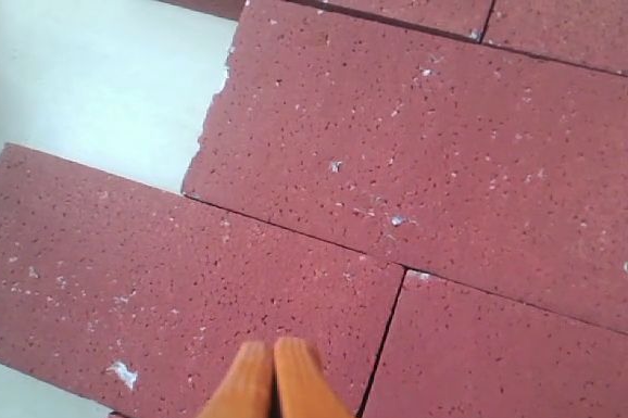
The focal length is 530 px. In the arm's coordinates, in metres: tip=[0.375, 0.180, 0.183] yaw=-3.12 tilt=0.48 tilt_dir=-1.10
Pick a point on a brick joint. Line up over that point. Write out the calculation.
Brick joint: at (386, 333)
Where the gripper would land: (338, 324)
Offset right in the image ≈ 0.024 m
Offset up in the image ≈ -0.004 m
Image right, in the arm's axes = (cos(yaw), sin(yaw)) = (cos(-3.12), sin(-3.12)) = (-1.000, -0.022)
Image up, in the arm's axes = (-sin(yaw), cos(yaw)) = (0.022, -1.000)
Move = offset right × image right + offset up × image up = 0.024 × (-1.000, -0.022) + (-0.004) × (0.022, -1.000) = (-0.024, 0.003) m
Target = tip + move = (0.375, 0.180) + (-0.024, 0.003) = (0.351, 0.183) m
Distance to move = √((-0.024)² + 0.003²) = 0.024 m
Already lined up (within 0.02 m)? 0.024 ≥ 0.02, so no
